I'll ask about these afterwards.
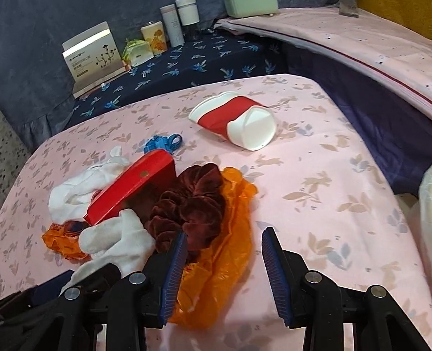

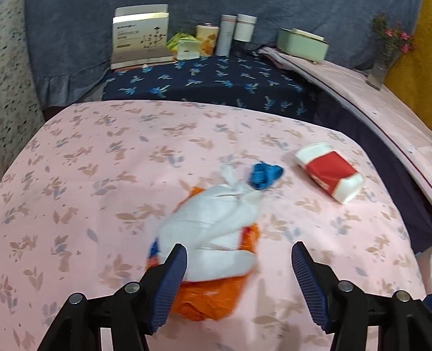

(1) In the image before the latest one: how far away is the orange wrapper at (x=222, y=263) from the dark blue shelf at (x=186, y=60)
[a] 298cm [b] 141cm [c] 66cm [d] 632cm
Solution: [c] 66cm
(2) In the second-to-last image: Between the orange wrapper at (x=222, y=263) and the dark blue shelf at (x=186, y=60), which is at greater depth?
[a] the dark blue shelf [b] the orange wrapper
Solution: [a] the dark blue shelf
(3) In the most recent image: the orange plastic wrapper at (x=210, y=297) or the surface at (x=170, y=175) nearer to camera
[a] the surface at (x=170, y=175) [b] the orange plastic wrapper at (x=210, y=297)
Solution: [b] the orange plastic wrapper at (x=210, y=297)
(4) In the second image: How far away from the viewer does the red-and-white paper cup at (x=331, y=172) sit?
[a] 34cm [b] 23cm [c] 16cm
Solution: [b] 23cm
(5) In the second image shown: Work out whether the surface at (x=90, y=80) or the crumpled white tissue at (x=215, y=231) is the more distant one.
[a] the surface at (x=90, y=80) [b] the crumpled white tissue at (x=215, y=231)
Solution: [a] the surface at (x=90, y=80)
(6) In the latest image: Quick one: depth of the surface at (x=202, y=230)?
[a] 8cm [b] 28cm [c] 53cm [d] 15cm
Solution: [d] 15cm
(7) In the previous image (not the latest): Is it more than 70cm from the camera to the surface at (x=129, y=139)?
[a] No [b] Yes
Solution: [a] No
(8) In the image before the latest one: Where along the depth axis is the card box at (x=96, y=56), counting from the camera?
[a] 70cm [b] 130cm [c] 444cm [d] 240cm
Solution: [a] 70cm
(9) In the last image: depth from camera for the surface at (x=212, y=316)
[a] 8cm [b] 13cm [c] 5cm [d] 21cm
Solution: [b] 13cm
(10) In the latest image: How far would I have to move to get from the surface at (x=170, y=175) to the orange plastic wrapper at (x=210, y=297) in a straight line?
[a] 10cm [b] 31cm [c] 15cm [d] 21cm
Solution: [c] 15cm
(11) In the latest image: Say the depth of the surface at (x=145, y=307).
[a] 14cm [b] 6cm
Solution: [b] 6cm
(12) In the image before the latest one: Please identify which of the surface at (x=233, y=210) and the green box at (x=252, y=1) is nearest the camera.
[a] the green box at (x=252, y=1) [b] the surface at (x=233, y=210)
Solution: [b] the surface at (x=233, y=210)
